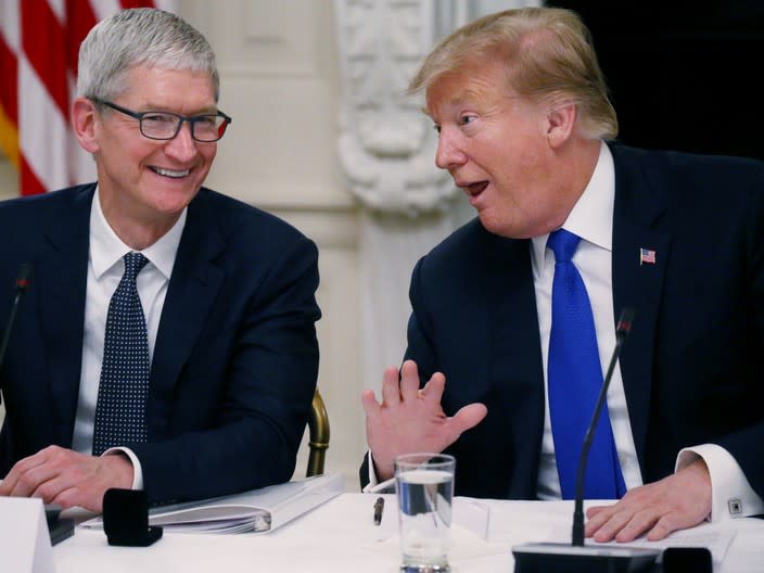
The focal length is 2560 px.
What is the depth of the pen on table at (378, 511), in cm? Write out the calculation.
Edge pixels: (380, 497), (375, 526)
True span ≈ 4.0 cm
Apparent span = sqrt((380 - 375)^2 + (526 - 497)^2) = 29 px
Distance = focal length * true span / apparent span = 2560 * 4.0 / 29 = 353.1 cm
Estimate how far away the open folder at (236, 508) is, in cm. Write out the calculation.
Edge pixels: (150, 524), (344, 484)
True span ≈ 27.7 cm
Apparent span = sqrt((344 - 150)^2 + (524 - 484)^2) = 198 px
Distance = focal length * true span / apparent span = 2560 * 27.7 / 198 = 358.1 cm
